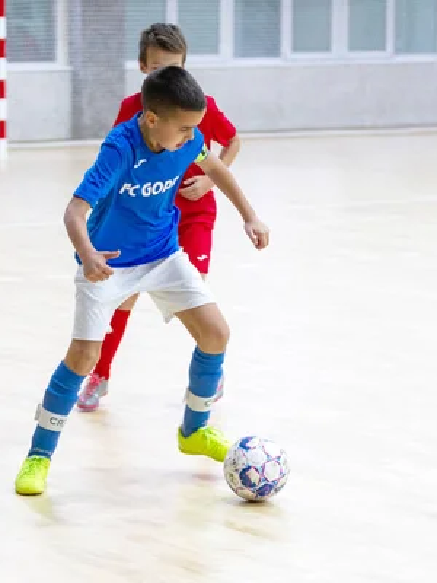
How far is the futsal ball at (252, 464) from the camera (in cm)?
482.4
